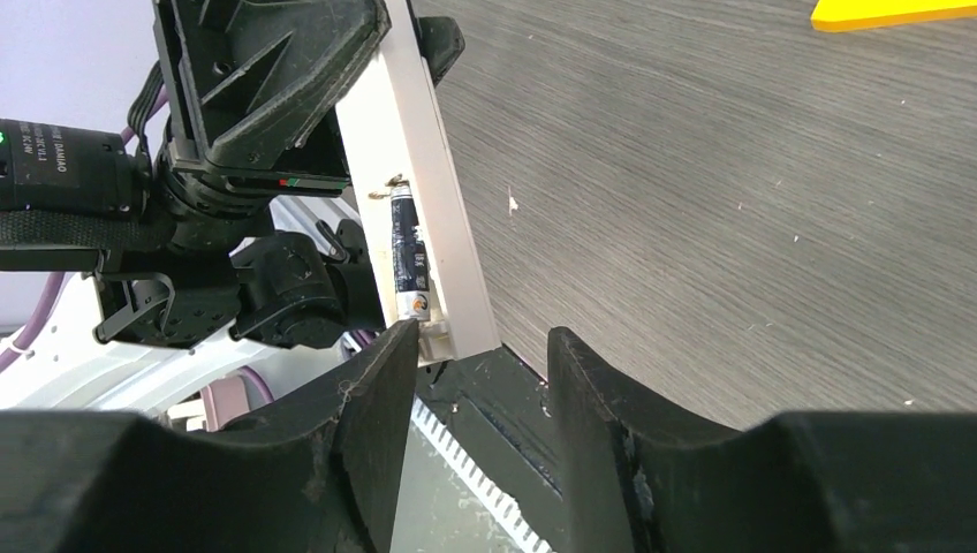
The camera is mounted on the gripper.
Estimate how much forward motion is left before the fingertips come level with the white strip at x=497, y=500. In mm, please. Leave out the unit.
36

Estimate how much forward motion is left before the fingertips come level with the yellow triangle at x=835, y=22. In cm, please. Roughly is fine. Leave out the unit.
17

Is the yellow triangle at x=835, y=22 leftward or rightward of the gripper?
right

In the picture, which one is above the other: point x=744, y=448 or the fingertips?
the fingertips

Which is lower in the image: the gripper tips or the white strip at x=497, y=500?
the white strip at x=497, y=500

